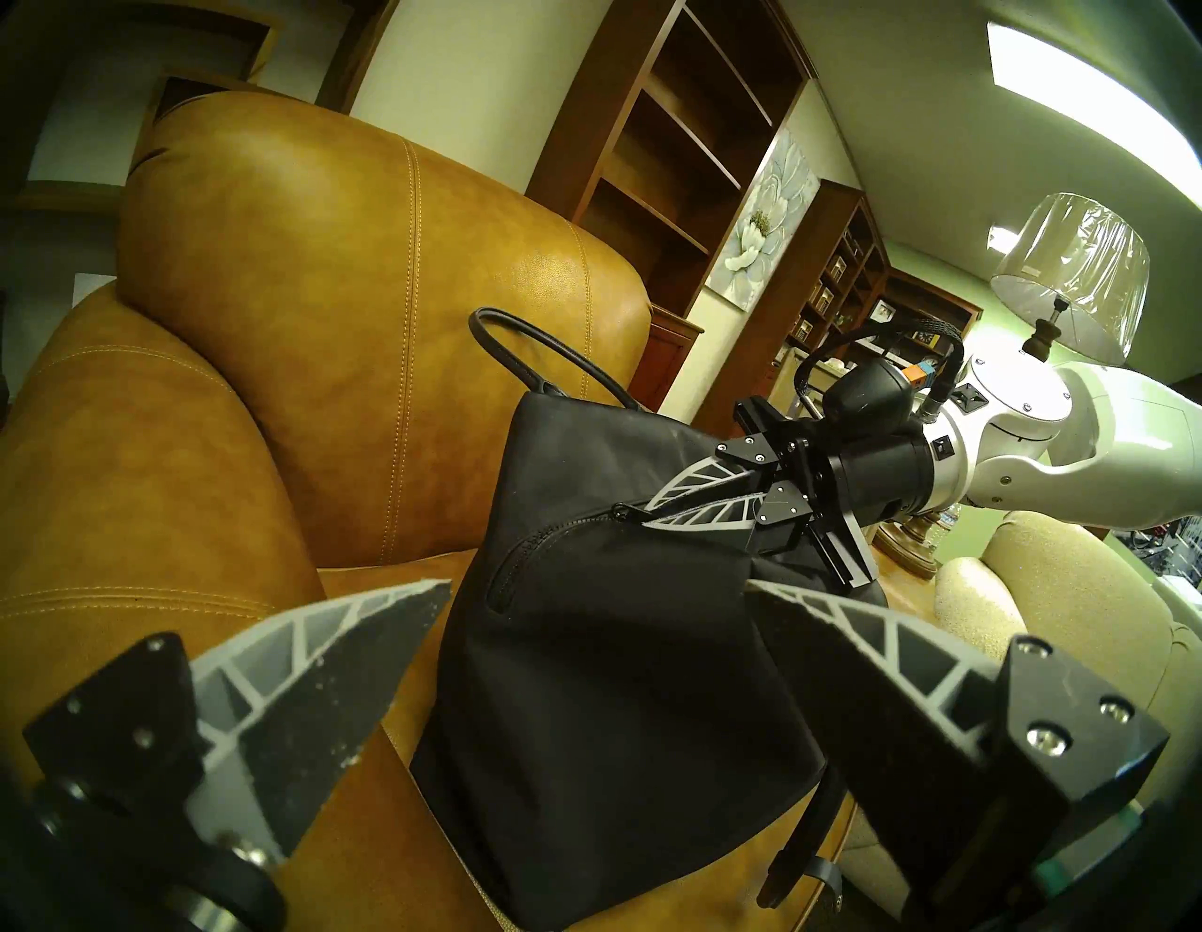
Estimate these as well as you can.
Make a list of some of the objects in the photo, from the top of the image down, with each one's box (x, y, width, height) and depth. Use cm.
- wooden bookcase: [526, 0, 286, 318], 180.2 cm
- brown leather armchair: [0, 93, 816, 839], 41.4 cm
- white flower painting: [706, 129, 113, 182], 267.1 cm
- wooden bookcase: [692, 180, 197, 258], 330.6 cm
- wooden bookcase: [841, 269, 141, 95], 388.2 cm

